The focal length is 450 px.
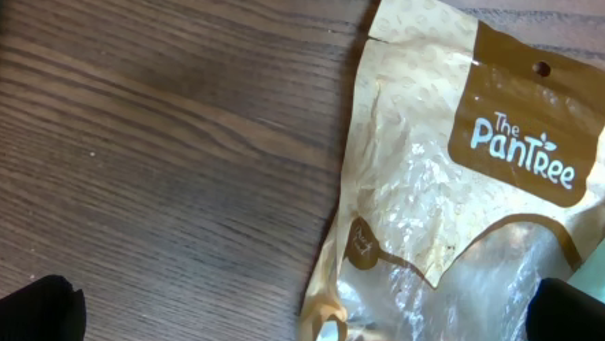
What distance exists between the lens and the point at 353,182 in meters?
0.19

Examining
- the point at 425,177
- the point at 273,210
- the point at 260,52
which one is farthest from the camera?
the point at 273,210

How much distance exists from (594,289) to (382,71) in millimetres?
125

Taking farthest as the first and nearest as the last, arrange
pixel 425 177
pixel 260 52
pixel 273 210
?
pixel 273 210
pixel 260 52
pixel 425 177

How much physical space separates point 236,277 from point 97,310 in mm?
80

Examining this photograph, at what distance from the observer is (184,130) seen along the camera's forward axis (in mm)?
214

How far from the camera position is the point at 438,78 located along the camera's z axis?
0.18 m

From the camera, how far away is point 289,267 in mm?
232

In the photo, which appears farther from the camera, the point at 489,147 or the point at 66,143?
the point at 66,143

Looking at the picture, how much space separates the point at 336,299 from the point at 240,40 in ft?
0.42

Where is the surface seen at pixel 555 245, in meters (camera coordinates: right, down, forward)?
(0.116, 0.034, 0.207)

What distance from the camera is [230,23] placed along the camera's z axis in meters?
0.20

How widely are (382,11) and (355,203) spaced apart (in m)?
0.08

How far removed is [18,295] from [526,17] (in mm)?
212

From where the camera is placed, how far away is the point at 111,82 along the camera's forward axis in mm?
208

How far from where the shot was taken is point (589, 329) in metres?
0.08

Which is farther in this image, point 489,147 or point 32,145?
point 32,145

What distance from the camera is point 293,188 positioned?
22.1cm

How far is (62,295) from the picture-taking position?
8.9cm

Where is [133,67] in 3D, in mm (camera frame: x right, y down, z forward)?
(-80, -49, 206)

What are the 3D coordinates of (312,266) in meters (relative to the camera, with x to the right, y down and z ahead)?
(0.005, 0.049, 0.232)

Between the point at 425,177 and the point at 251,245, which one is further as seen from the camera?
the point at 251,245

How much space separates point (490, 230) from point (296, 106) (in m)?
0.10
